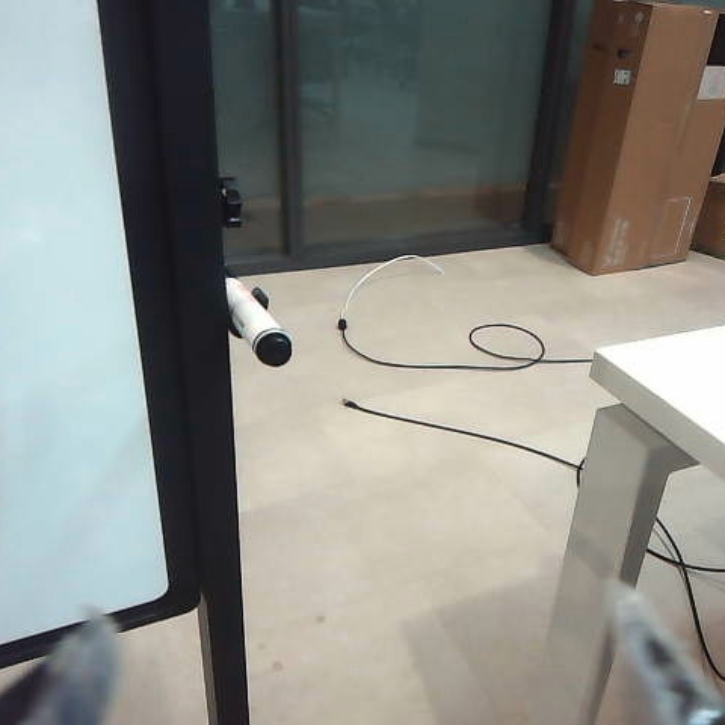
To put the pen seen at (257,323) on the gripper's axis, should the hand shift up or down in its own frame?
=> down
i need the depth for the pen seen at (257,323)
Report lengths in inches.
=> 11.5
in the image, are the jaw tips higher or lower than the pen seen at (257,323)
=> lower
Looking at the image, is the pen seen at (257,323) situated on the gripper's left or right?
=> left
